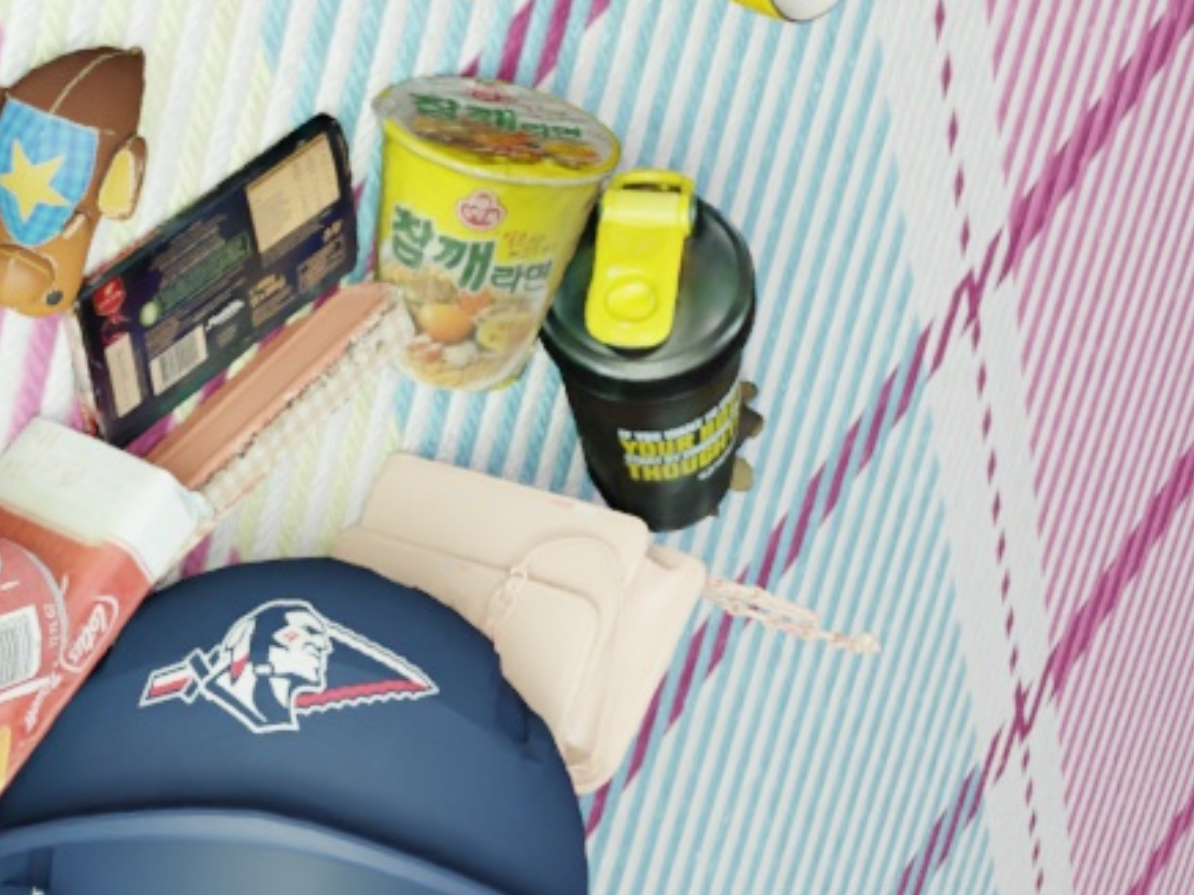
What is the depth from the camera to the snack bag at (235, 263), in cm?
96.6
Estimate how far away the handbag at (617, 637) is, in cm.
109.2
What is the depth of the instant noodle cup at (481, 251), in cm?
102.9
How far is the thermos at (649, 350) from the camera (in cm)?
113.1
